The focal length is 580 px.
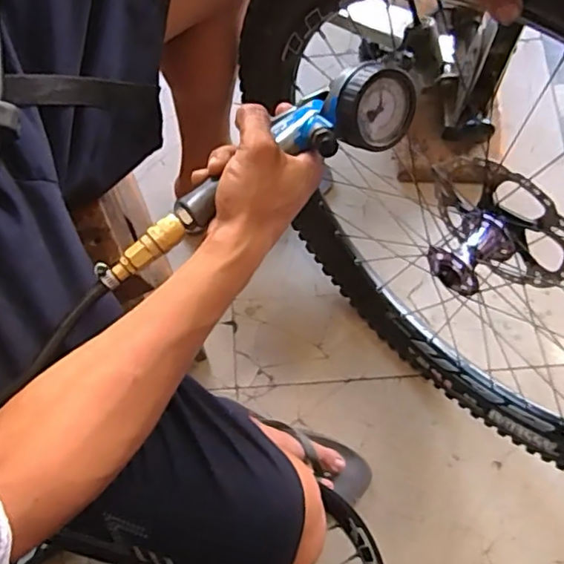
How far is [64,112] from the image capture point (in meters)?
0.497

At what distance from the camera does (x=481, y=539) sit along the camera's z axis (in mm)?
871

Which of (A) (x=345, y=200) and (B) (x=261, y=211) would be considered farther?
(A) (x=345, y=200)

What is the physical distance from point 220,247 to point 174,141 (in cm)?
66.0

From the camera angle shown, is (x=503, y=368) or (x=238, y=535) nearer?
(x=238, y=535)

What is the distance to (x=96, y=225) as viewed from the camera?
22.87 inches

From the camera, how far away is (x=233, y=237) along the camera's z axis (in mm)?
413

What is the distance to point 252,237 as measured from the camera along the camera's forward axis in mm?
412

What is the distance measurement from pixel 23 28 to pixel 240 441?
1.235 feet

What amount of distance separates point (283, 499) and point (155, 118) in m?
0.395

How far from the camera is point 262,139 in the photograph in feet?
1.361

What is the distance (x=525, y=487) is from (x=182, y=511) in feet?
2.183

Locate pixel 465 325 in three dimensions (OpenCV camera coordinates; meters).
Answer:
(0.301, 0.071, 0.954)

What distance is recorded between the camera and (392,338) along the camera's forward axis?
920 millimetres

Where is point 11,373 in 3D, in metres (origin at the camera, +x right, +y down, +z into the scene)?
(-0.198, 0.067, 0.425)

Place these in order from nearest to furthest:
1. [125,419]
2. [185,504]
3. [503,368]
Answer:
[125,419], [185,504], [503,368]

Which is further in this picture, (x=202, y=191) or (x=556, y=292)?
(x=556, y=292)

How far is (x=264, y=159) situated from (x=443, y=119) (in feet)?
2.098

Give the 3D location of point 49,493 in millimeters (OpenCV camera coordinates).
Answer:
(-133, 121, 332)

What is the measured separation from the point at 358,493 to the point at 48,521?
2.005 ft

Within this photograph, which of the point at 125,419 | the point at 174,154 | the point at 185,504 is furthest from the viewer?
the point at 174,154

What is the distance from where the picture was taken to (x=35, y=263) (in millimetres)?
447

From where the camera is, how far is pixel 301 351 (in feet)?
3.138
